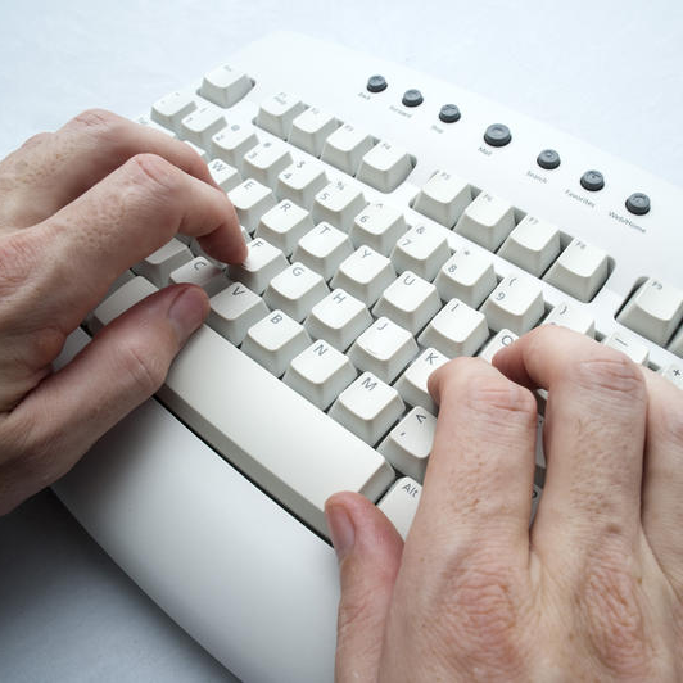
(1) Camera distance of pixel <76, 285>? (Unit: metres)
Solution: 0.208 m
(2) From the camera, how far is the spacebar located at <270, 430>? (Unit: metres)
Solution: 0.214 m
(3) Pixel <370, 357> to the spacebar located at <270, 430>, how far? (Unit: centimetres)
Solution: 3.4 cm
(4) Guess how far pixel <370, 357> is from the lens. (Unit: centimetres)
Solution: 22.1 cm
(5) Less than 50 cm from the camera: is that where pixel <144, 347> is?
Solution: yes
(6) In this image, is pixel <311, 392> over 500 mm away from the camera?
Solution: no
